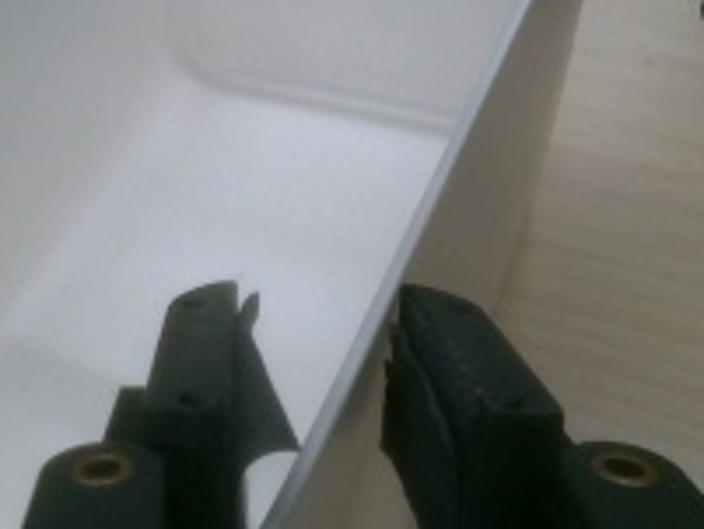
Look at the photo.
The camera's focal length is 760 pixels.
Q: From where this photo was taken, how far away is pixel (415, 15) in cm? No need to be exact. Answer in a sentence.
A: The distance from the camera to pixel (415, 15) is 29 cm.
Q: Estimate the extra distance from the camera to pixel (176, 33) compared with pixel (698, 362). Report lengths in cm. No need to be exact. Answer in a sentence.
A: The depth gap between pixel (698, 362) and the farther pixel (176, 33) is 7 cm.
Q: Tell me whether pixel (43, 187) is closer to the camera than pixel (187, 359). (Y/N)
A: N.
